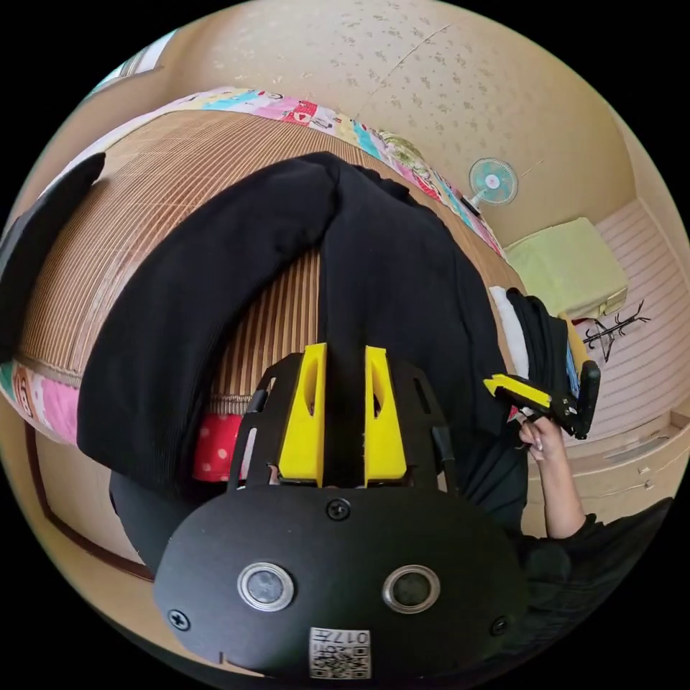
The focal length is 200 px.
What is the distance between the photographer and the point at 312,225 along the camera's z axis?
0.21 m

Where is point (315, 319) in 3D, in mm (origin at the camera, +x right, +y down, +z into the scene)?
(-32, -33, 200)

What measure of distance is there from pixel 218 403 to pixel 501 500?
22.31 inches

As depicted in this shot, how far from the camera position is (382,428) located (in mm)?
76

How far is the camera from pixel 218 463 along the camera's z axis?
12.9cm

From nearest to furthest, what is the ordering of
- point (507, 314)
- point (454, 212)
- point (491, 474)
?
point (491, 474), point (507, 314), point (454, 212)

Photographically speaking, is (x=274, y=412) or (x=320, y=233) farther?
(x=320, y=233)

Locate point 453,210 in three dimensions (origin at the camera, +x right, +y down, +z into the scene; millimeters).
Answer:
(505, -676, 754)

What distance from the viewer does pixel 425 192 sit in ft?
2.16

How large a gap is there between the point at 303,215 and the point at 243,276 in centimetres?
11.3

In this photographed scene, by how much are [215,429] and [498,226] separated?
2.40m

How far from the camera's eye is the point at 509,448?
15.36 inches

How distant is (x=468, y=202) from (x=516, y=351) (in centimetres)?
126.1

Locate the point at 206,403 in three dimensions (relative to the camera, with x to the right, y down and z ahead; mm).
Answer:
(-106, 38, 129)

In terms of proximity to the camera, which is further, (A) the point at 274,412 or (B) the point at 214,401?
(B) the point at 214,401

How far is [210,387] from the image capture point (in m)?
0.13

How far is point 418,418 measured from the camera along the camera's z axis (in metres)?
0.08

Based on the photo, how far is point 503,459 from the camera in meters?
0.38

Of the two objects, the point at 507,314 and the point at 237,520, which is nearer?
the point at 237,520

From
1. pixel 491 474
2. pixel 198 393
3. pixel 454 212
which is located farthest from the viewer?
pixel 454 212

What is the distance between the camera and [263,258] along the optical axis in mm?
171

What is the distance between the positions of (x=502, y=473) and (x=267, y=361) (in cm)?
55.5
